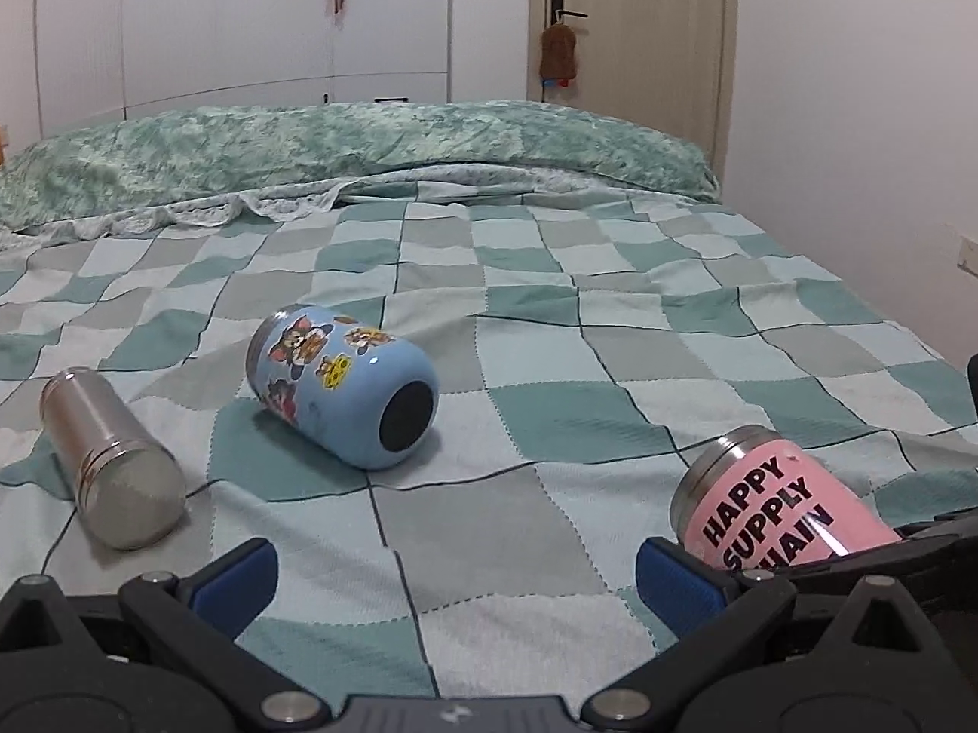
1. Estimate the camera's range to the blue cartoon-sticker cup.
30.1 cm.
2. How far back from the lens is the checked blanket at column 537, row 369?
44.3 cm.
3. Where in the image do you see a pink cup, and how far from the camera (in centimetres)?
column 778, row 504, 20.7 cm
